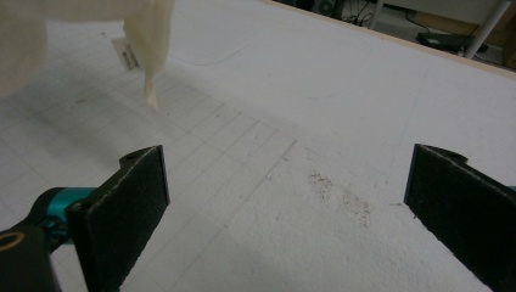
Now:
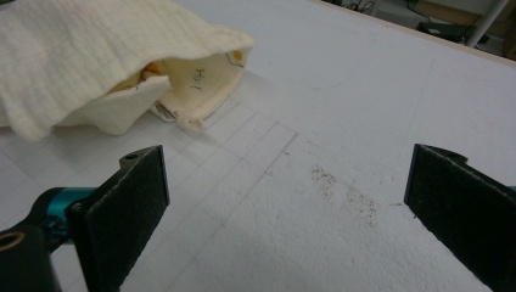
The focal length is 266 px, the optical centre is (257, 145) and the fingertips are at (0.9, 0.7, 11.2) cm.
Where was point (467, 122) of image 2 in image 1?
[460, 129]
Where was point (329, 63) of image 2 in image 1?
[326, 74]
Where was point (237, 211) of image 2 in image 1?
[239, 212]
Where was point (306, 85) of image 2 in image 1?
[303, 95]
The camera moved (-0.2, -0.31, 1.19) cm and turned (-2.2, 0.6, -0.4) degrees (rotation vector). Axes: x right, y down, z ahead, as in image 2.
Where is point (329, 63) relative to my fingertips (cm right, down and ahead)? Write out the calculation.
Match in image 1: (326, 74)
Lens distortion: small
With the camera's turn undone = (326, 74) rotated by (2.2, -0.6, 0.4) degrees = (324, 64)
Parallax in x = 324 − 329 = -5 px, too small to triangulate
Estimated depth ≈ 28.5 cm
Right of the camera = (x − centre x) × depth ÷ focal length = (329 − 257) × 28.5 ÷ 266 = 7.7 cm
Down from the camera = (y − centre y) × depth ÷ focal length = (63 − 145) × 28.5 ÷ 266 = -8.8 cm
Offset = (right, down, depth) − fingertips = (7.7, -8.8, 28.5) − (0.9, 0.7, 11.2) = (6.8, -9.5, 17.3) cm
Between the fingers? no
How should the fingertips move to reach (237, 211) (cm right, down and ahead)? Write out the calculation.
Match in image 1: (239, 212)
Lens distortion: small, but the shift is too small to rely on once the turn is undone
Estimated depth ≈ 16.4 cm
Right of the camera = (x − centre x) × depth ÷ focal length = (237 − 257) × 16.4 ÷ 266 = -1.2 cm
Down from the camera = (y − centre y) × depth ÷ focal length = (211 − 145) × 16.4 ÷ 266 = 4.1 cm
Offset = (right, down, depth) − fingertips = (-1.2, 4.1, 16.4) − (0.9, 0.7, 11.2) = (-2.1, 3.4, 5.2) cm
Between the fingers? no
